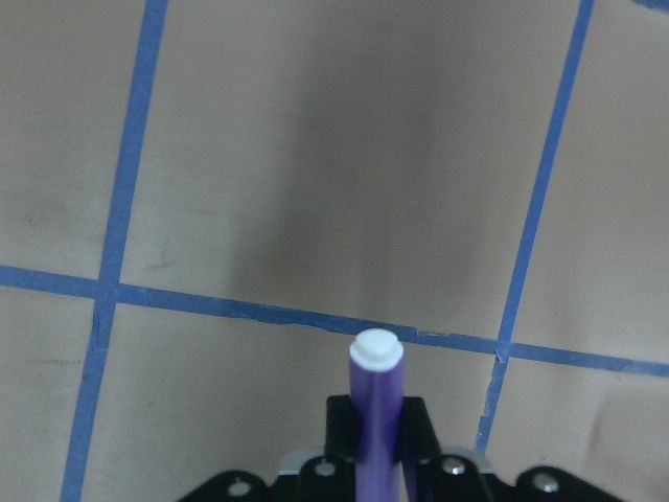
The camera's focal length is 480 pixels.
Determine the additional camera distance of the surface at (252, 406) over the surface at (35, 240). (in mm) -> about 38 mm
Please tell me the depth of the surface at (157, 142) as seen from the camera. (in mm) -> about 249 mm
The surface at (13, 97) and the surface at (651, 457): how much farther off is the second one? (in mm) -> about 131 mm
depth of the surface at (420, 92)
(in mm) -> about 281 mm
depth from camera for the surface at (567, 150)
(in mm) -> about 310 mm
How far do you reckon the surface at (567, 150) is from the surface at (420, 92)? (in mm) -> about 106 mm
